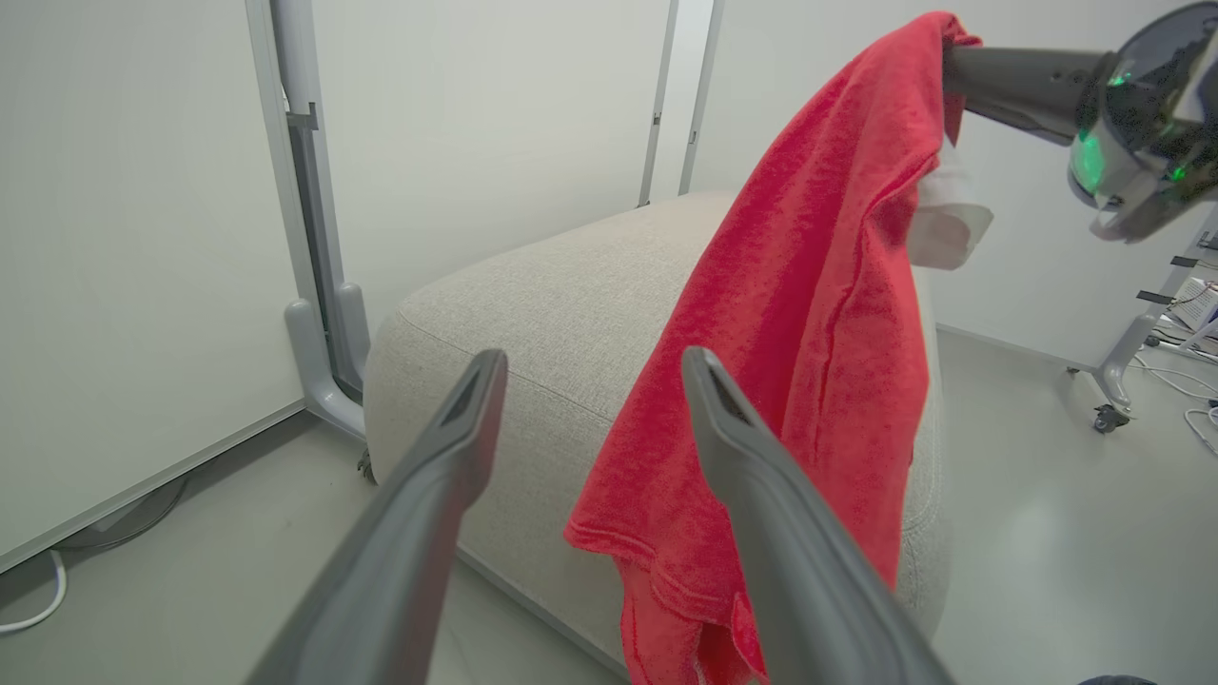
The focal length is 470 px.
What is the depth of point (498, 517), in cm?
41.9
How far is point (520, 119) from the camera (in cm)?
92.6
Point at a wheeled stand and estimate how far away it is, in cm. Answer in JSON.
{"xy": [1112, 380], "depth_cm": 107.0}
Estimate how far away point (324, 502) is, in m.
0.650
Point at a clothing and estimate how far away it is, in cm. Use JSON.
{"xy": [809, 286], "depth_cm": 19.2}
